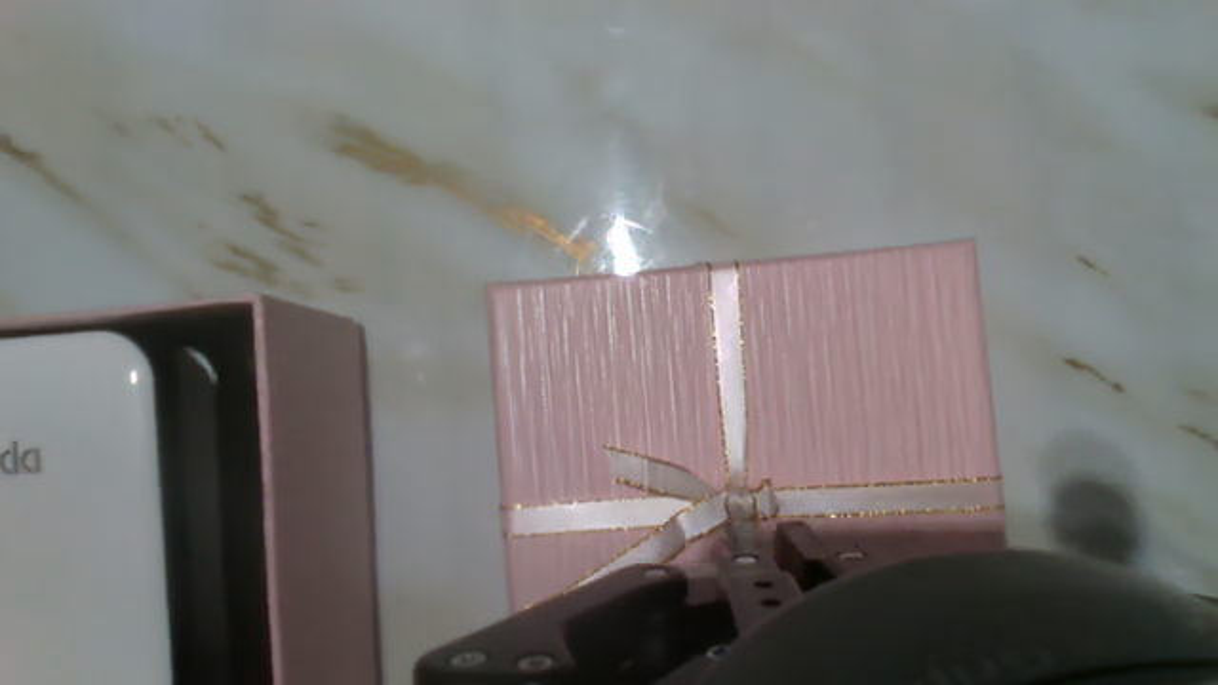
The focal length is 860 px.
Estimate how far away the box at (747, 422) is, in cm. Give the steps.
Physical size ≈ 14.9 cm
Edge pixels: (499, 447), (991, 398)
Apparent size = √((991 - 499)² + (447 - 398)²) = 494 px
Depth = focal length · physical size / apparent size = 860 · 14.9 / 494 = 25.9 cm
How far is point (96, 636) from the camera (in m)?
0.225
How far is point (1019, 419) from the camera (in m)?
0.289
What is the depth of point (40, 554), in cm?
22.5
